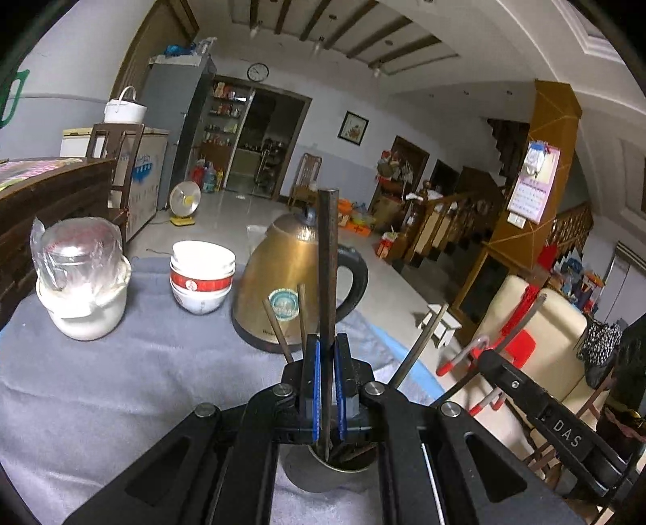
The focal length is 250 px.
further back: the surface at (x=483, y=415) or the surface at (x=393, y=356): the surface at (x=483, y=415)
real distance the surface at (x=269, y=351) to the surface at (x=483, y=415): 155 cm
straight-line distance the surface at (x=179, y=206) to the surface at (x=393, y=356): 235 cm
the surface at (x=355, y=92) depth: 354 cm
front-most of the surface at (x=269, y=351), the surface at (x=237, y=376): the surface at (x=237, y=376)
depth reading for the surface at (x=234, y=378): 32 cm
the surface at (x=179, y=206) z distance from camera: 206 cm
